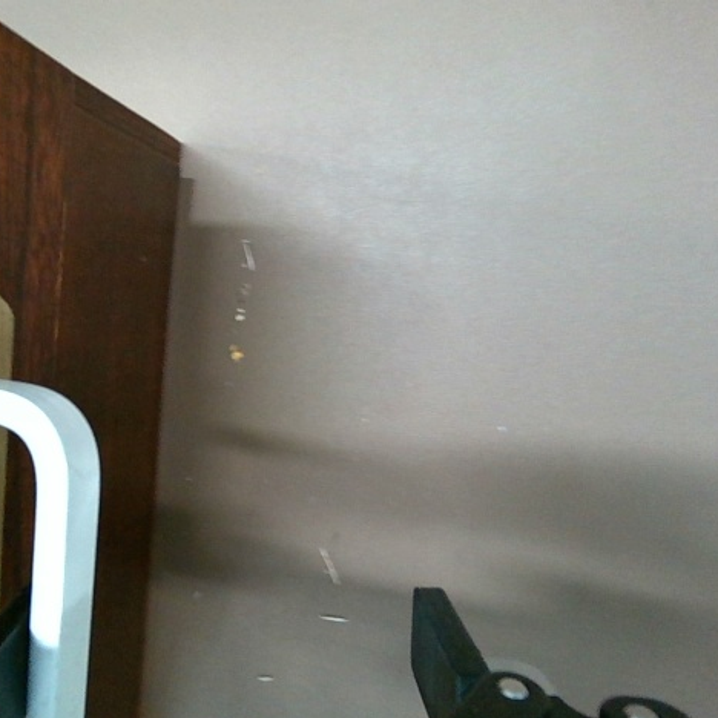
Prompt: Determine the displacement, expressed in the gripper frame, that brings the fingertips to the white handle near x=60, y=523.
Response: 35 millimeters left, 34 millimeters up, 37 millimeters back

